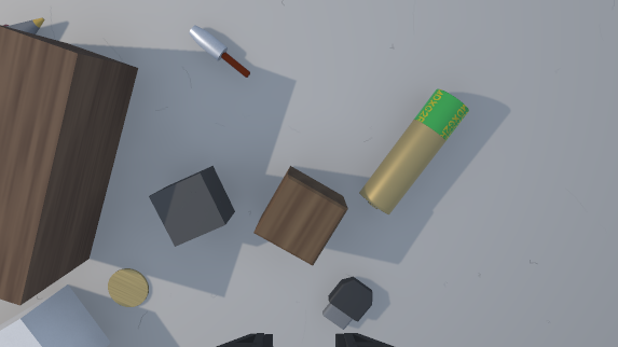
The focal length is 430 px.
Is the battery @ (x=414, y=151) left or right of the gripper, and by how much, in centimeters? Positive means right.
+5.8
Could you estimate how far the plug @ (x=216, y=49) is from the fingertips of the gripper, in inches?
6.6
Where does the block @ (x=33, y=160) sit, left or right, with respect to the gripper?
left
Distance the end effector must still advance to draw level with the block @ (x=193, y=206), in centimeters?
10.7
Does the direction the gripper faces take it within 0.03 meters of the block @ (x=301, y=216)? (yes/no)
Yes.
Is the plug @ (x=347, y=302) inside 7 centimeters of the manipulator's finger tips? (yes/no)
No.
